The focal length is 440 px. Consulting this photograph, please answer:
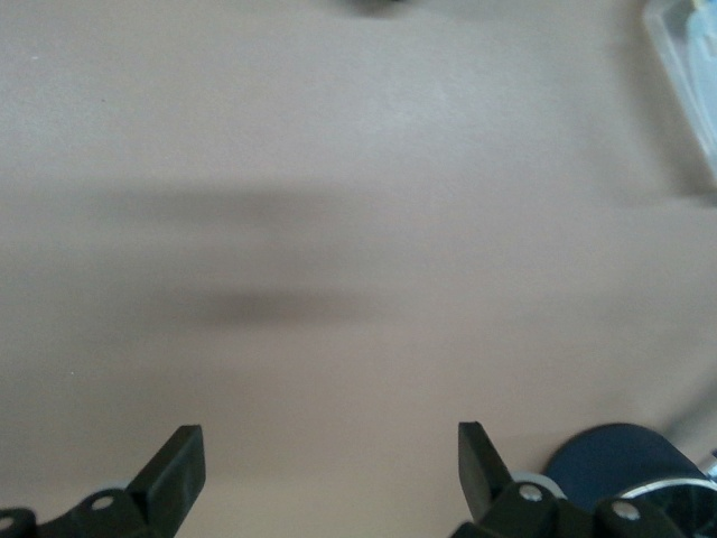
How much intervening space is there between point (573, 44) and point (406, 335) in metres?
0.287

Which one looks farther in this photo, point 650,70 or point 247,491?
point 247,491

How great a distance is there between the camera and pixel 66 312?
392mm

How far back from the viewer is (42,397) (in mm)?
413

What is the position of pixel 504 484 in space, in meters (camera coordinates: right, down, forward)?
(0.037, 0.056, 0.112)

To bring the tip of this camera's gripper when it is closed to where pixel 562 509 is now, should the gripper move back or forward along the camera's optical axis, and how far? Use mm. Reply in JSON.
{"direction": "back", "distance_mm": 63}

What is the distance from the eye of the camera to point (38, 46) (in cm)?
33.5

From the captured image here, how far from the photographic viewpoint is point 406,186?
0.377 metres

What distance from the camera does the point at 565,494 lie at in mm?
422

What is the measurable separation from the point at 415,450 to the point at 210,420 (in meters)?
0.210

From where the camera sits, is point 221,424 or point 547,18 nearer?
point 547,18

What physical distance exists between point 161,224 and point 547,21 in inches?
14.30

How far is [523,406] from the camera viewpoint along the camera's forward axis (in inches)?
17.31

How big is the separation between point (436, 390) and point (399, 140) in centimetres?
24.2

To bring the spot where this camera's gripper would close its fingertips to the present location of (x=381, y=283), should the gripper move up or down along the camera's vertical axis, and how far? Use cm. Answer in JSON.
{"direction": "up", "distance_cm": 4.8}

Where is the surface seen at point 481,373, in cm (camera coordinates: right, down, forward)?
(11.8, 10.2, 42.8)

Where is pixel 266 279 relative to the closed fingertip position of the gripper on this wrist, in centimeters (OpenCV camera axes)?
(-7.6, -5.2, 23.0)

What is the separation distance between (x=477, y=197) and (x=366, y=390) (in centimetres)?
21.2

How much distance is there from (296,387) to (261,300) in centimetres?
9.4

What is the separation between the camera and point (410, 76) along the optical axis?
0.355 metres

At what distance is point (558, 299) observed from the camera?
0.410 metres

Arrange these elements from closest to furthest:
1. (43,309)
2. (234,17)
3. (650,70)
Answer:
(234,17) → (650,70) → (43,309)

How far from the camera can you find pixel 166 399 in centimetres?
42.0

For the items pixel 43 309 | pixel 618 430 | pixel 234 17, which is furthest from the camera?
pixel 618 430

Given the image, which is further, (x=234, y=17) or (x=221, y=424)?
(x=221, y=424)

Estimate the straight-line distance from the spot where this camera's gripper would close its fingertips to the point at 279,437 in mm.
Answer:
303

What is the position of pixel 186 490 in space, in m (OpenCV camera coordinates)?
(-0.054, 0.068, 0.134)
